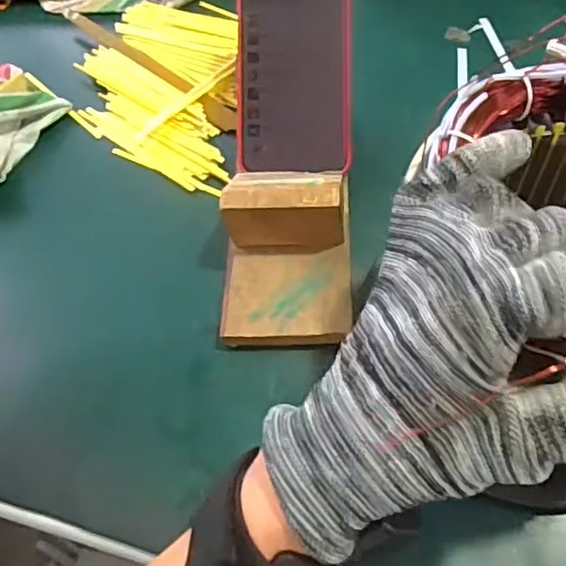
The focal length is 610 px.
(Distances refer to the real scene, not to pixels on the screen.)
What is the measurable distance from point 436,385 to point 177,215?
0.299 m

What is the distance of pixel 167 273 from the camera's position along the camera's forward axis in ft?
1.425

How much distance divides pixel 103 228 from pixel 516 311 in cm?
34.7

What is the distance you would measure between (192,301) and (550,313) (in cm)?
27.6

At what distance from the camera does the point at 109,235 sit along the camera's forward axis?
0.456 meters

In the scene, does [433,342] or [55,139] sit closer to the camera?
[433,342]

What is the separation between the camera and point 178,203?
45.8 centimetres

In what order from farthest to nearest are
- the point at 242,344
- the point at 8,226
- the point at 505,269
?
the point at 8,226 → the point at 242,344 → the point at 505,269

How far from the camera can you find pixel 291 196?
369 mm

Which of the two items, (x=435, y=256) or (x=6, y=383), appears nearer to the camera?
(x=435, y=256)

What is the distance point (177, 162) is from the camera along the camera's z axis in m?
0.472

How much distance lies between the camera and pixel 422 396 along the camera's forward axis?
19.5 cm

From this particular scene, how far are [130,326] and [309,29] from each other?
23.6 cm

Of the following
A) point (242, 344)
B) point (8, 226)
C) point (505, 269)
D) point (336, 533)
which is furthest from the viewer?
point (8, 226)

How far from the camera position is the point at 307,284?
0.410 meters

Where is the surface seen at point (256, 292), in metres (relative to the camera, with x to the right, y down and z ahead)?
(-0.017, 0.005, 0.405)

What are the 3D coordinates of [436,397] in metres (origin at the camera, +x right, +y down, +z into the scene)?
(0.048, 0.035, 0.195)

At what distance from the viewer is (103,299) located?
432mm

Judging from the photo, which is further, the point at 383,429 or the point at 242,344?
the point at 242,344

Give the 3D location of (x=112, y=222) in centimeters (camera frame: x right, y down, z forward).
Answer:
(-12.5, -4.6, 46.0)

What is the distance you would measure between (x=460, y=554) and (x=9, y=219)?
0.377m

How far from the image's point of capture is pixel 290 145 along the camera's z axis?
424mm

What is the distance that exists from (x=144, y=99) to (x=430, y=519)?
0.368 m
